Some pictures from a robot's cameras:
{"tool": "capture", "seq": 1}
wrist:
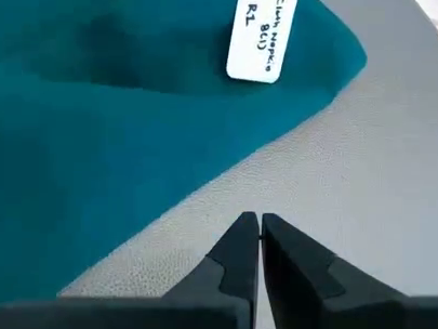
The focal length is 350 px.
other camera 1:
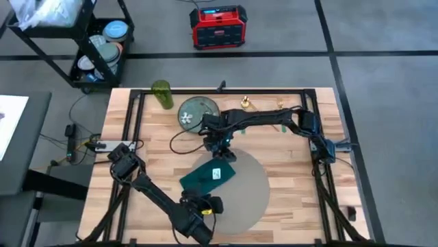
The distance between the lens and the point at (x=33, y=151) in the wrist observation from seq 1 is 0.13 m.
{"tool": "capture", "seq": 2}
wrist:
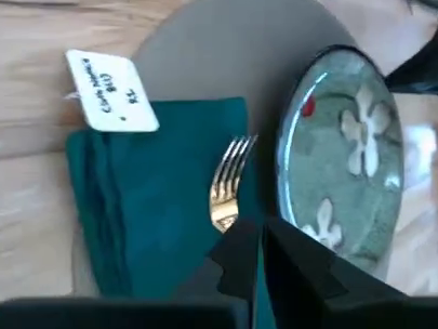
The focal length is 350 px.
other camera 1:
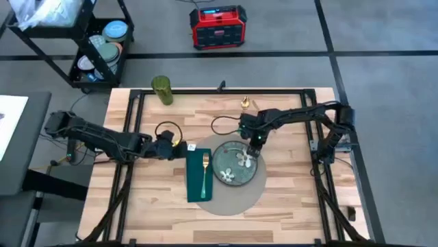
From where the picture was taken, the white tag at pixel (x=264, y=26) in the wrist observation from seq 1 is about 0.16 m away.
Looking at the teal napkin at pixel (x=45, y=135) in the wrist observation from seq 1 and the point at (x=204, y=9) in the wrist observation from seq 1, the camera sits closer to the teal napkin at pixel (x=45, y=135) in the wrist observation from seq 1.
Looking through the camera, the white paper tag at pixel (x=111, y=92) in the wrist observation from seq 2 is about 0.18 m away.
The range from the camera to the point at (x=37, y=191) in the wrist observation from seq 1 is 0.13 m.
